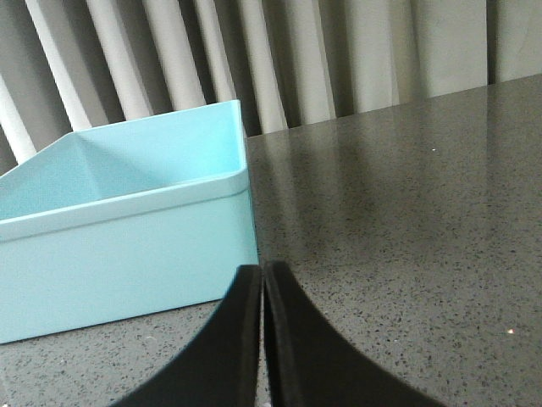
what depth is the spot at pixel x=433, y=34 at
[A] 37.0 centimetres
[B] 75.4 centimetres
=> B
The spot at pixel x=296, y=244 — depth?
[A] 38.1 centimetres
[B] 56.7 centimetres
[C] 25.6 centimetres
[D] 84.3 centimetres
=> A
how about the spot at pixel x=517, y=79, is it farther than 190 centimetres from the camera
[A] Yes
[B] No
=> B
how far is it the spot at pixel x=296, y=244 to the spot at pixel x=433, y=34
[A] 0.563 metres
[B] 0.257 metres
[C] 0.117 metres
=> A
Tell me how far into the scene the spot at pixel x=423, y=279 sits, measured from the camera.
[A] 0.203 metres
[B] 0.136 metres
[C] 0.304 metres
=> C
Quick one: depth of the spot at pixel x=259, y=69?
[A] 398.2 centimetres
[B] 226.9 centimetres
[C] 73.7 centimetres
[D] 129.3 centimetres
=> C
